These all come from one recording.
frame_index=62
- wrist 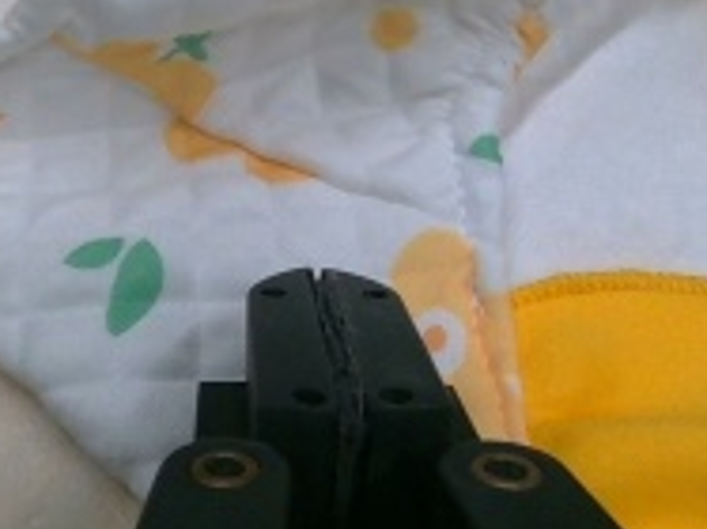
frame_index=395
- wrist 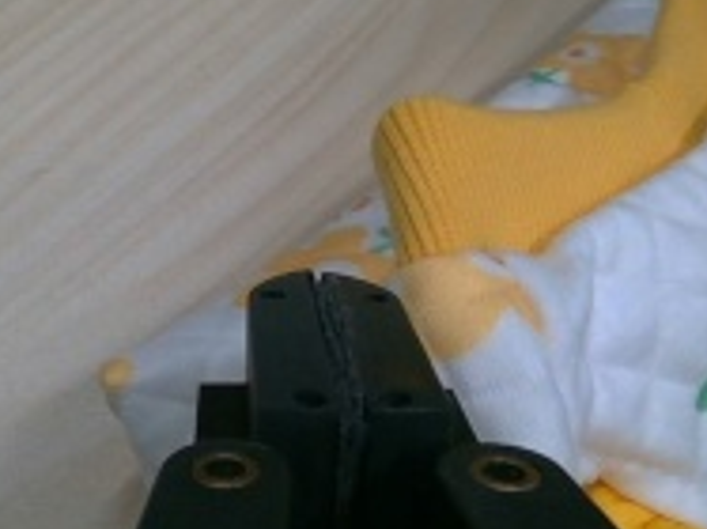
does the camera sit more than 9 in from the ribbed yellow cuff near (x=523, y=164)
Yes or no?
no

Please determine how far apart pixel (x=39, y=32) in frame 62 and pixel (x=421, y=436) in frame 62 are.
3 in

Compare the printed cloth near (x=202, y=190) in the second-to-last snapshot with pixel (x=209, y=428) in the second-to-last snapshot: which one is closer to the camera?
pixel (x=209, y=428) in the second-to-last snapshot

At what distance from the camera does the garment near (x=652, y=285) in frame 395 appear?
5 in

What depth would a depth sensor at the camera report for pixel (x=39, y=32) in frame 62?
4 in

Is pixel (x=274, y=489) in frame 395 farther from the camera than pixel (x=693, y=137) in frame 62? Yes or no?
no

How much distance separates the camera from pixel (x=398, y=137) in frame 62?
5 in

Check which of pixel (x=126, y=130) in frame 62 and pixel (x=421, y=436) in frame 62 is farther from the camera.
pixel (x=126, y=130) in frame 62

